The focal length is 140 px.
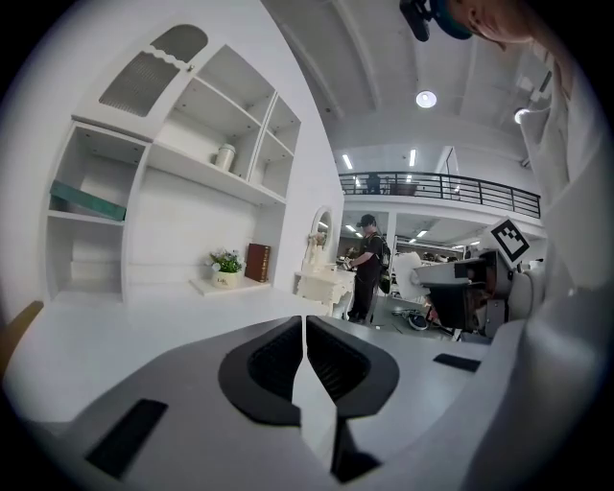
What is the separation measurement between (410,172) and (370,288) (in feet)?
13.64

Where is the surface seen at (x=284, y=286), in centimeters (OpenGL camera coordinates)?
(-18.5, -38.2, -134.2)

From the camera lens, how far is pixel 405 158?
3918 millimetres

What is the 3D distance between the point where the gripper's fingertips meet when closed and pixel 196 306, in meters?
0.52

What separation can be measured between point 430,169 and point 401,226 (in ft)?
7.93

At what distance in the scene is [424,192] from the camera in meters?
3.45

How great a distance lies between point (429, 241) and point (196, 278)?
6213 mm

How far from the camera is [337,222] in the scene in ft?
7.85

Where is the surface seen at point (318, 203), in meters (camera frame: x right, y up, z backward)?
(0.169, 0.512, -1.693)

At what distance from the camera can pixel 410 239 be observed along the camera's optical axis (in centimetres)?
449.2

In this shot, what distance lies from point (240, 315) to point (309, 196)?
1.34 metres

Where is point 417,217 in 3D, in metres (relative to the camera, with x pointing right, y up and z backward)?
(3.368, 0.862, -3.598)

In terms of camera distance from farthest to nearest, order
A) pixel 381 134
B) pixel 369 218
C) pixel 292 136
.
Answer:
pixel 381 134 > pixel 369 218 > pixel 292 136

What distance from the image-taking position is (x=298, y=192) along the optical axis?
52.14 inches

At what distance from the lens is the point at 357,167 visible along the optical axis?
4563mm

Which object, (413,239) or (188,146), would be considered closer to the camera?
(188,146)

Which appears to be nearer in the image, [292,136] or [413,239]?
[292,136]

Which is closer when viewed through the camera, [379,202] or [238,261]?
[238,261]

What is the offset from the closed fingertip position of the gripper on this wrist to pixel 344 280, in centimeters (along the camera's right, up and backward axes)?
(43.2, -31.6, -139.0)

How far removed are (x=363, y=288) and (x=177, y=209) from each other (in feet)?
7.26

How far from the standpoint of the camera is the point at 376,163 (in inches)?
169.46

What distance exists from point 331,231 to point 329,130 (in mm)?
4261

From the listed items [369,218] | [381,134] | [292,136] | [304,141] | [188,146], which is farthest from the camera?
[381,134]

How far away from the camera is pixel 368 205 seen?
3908 millimetres

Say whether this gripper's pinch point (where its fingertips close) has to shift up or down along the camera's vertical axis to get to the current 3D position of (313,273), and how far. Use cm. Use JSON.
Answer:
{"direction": "down", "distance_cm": 23.5}

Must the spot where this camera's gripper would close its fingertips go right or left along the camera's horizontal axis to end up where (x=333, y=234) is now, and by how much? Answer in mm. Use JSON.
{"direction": "right", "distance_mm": 454}

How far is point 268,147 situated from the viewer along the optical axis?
0.73 m
